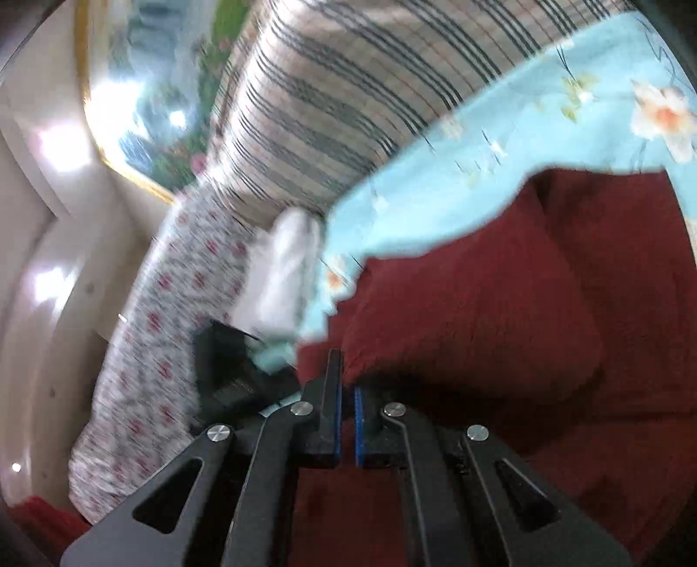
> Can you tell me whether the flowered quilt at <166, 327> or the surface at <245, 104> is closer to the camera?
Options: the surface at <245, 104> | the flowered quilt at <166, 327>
the surface at <245, 104>
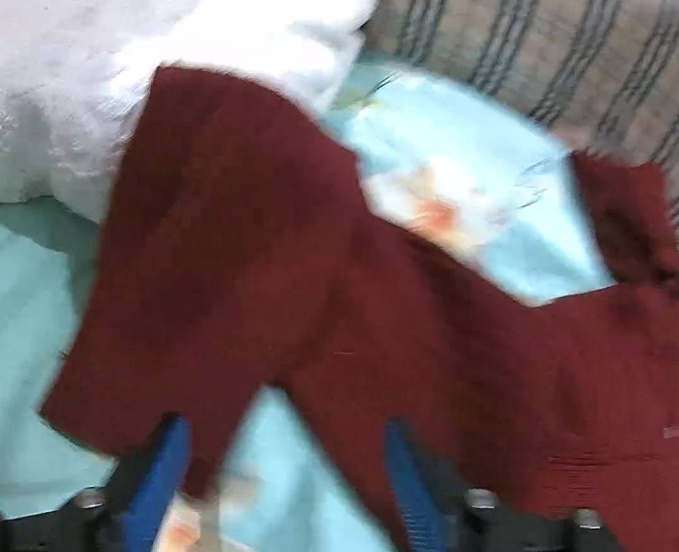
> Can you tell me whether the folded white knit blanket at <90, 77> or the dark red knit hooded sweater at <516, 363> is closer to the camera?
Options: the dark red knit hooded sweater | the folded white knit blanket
the folded white knit blanket
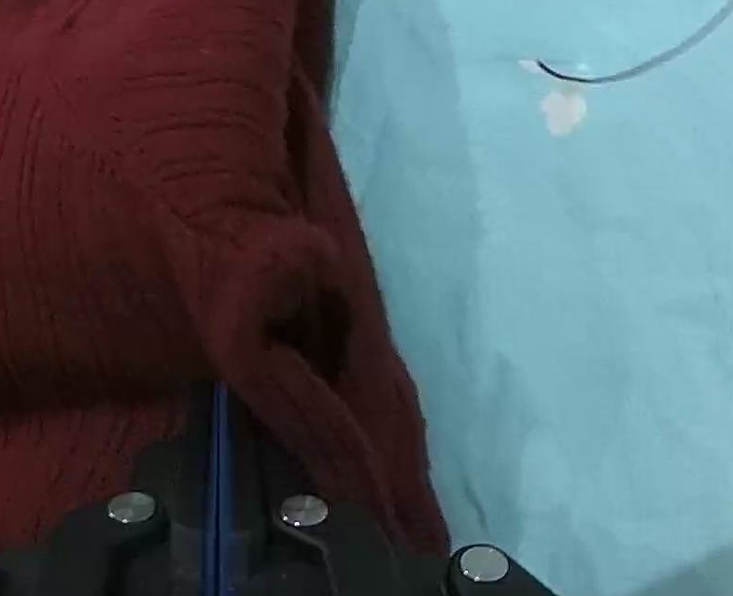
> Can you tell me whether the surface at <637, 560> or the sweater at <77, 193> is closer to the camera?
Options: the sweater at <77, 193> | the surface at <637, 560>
the surface at <637, 560>
